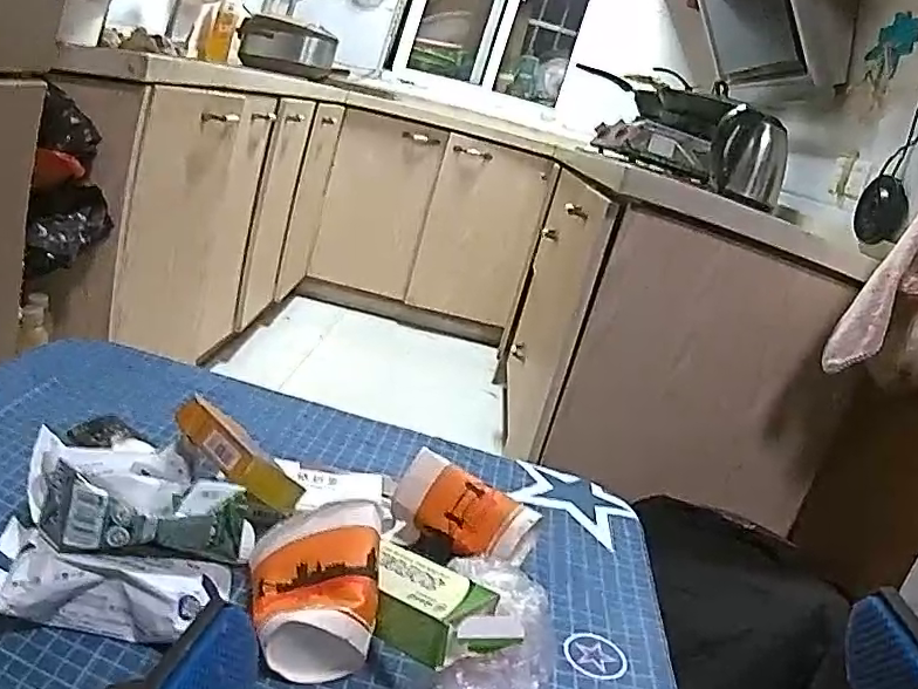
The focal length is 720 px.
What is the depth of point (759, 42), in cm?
181.3
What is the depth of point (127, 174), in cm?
101.5
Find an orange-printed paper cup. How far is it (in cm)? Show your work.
Location: (439, 493)
Edges: (401, 477), (528, 550)
Span in the image = √((528 - 401)² + (550 - 477)²) = 146 px
Real span ≈ 9.6 cm
Depth = focal length × real span / span in the image = 720 × 9.6 / 146 = 47.3 cm
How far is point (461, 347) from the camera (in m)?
2.64
